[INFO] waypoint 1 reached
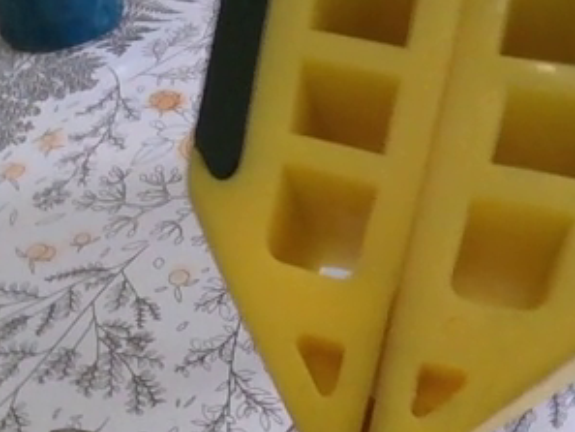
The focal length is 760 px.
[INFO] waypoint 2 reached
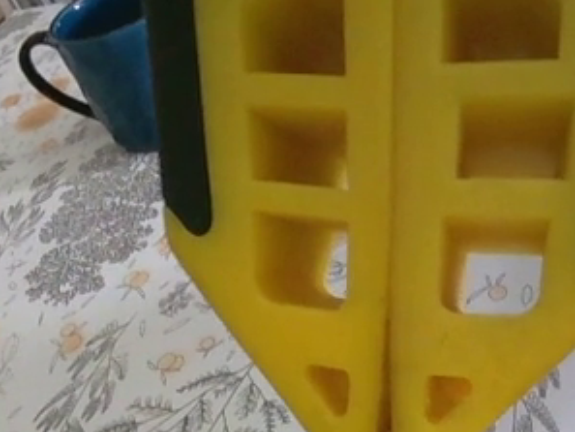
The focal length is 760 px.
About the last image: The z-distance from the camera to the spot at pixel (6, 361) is 0.38m.
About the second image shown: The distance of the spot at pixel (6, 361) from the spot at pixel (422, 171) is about 0.35m.
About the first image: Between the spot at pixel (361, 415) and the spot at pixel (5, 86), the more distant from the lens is the spot at pixel (5, 86).
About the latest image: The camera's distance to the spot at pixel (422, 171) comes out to 0.07m.
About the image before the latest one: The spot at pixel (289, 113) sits 0.08m from the camera.
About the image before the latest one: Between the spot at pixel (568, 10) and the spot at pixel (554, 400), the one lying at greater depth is the spot at pixel (554, 400).
